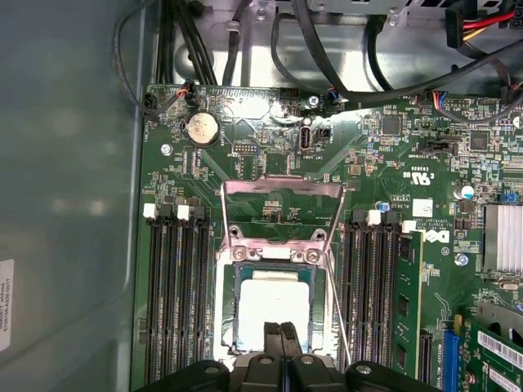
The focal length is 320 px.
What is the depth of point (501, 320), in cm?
16.8
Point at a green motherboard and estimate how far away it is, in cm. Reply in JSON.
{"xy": [405, 252], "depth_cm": 19.2}
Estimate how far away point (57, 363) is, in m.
0.136
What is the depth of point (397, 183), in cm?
21.0
